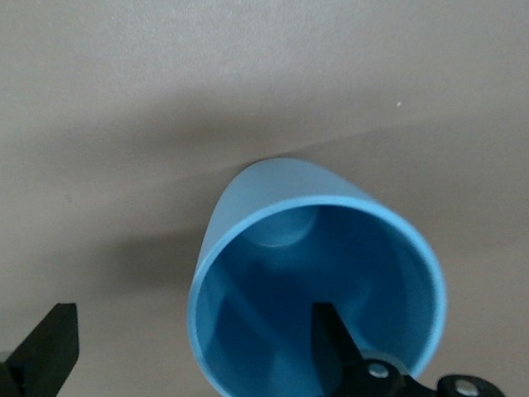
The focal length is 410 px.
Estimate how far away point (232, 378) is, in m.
0.147
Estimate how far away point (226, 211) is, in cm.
15.9
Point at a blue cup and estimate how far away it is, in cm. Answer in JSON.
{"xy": [296, 238], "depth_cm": 22.6}
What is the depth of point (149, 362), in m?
0.249
